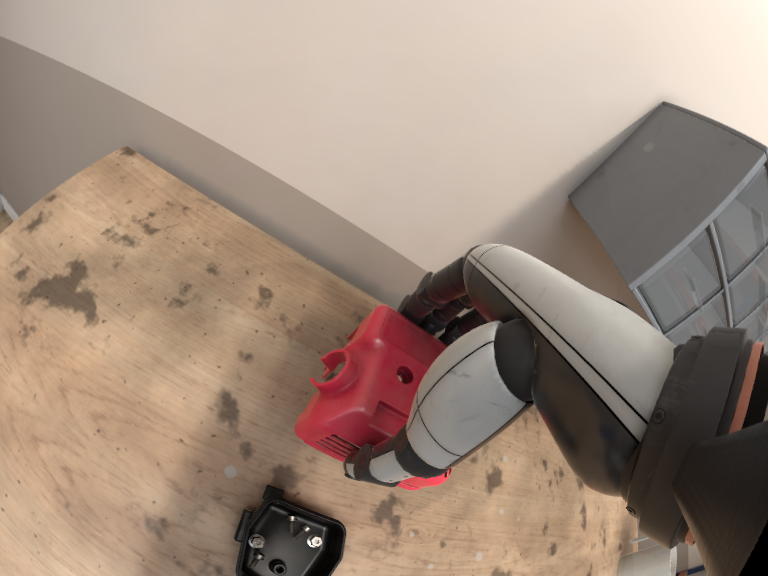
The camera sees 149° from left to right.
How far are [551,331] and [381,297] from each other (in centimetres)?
37.0

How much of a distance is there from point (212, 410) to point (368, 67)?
0.358 m

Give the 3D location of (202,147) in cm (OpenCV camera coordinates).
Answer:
(-25.0, -19.4, 32.3)

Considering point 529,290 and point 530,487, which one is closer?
point 529,290

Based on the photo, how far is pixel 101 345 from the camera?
0.180m

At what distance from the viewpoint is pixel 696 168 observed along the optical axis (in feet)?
0.418

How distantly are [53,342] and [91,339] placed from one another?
0.045 meters

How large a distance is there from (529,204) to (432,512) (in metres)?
0.370

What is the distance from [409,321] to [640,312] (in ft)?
1.392

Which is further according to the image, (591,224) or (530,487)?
(530,487)

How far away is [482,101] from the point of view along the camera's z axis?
0.243 meters

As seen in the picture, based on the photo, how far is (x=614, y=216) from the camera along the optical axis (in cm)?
20.7

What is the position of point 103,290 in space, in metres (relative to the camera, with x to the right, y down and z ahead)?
(-0.283, 0.003, 0.204)

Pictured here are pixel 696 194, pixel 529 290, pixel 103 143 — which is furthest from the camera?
pixel 103 143

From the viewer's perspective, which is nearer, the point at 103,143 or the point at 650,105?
the point at 650,105

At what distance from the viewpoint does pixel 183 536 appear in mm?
136

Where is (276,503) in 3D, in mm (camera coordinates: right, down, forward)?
(-86, 172, 182)

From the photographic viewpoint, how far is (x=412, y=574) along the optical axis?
0.204 metres

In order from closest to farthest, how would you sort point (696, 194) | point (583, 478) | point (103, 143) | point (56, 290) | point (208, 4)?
point (583, 478) < point (696, 194) < point (56, 290) < point (208, 4) < point (103, 143)

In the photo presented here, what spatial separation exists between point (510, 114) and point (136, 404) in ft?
1.451

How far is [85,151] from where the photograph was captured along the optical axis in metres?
0.336

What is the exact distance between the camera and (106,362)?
0.176 m

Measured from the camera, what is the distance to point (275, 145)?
312mm
